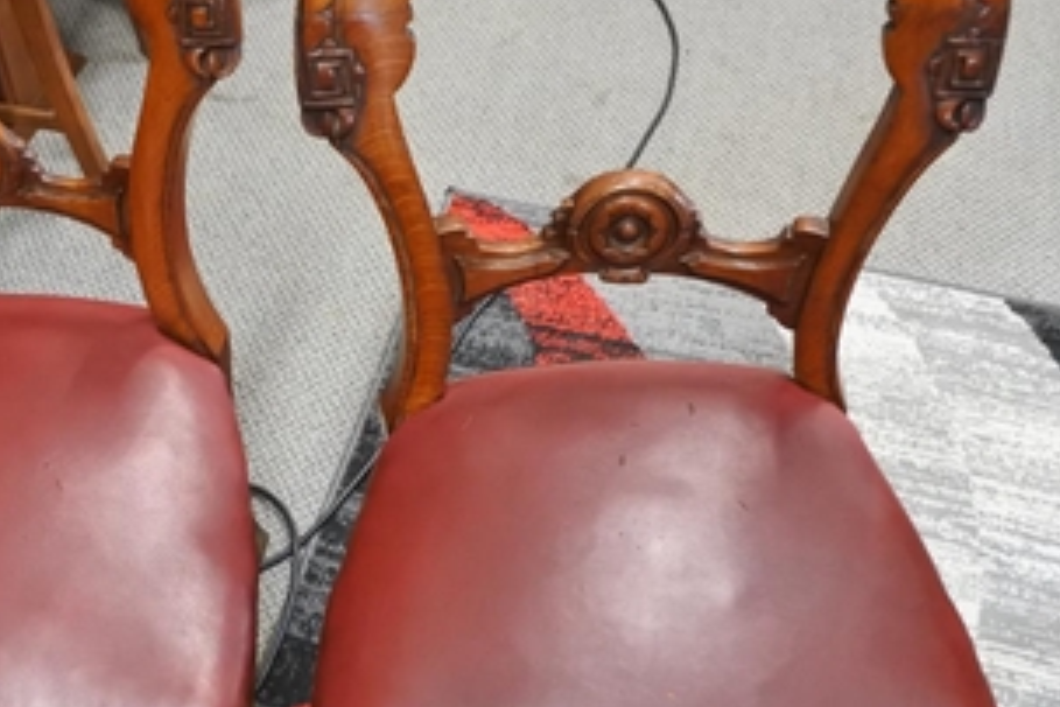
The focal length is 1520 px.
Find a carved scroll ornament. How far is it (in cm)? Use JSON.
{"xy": [638, 246], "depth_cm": 106.7}
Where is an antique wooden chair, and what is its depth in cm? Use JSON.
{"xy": [645, 540], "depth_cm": 105.5}
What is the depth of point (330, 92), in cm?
99.2
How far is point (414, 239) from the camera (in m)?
1.078
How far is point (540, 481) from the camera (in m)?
1.089
